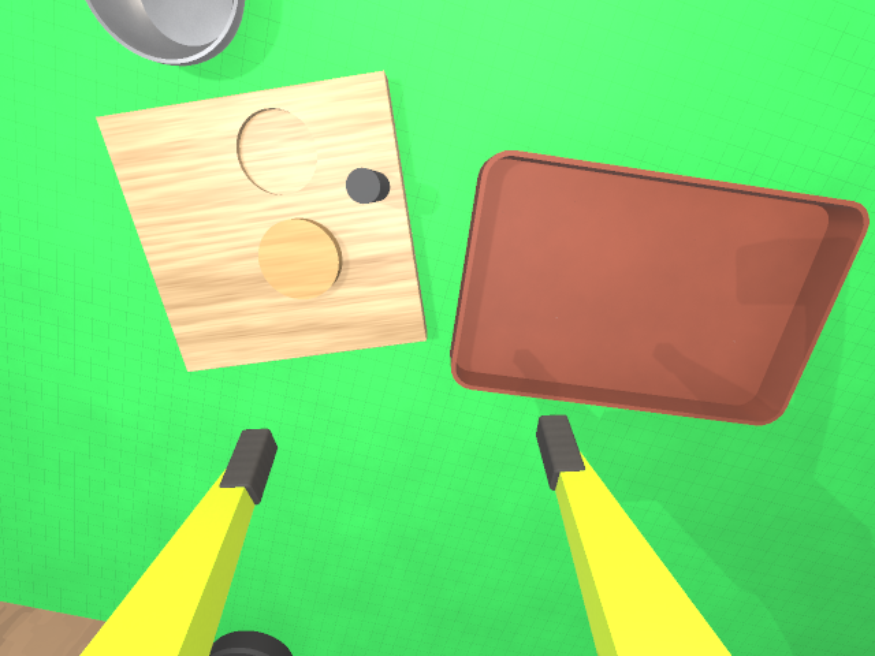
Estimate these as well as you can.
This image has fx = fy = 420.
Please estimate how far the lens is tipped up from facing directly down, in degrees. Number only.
18
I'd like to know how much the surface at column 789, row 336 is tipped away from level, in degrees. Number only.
89
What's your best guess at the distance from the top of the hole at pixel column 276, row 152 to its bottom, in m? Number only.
0.005
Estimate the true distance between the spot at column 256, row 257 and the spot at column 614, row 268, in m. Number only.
0.256
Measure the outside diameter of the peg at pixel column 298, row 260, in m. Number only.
0.054
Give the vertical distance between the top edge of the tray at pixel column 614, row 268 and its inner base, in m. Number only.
0.026
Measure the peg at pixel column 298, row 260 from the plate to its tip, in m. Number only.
0.011
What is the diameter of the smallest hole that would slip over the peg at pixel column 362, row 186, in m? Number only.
0.019
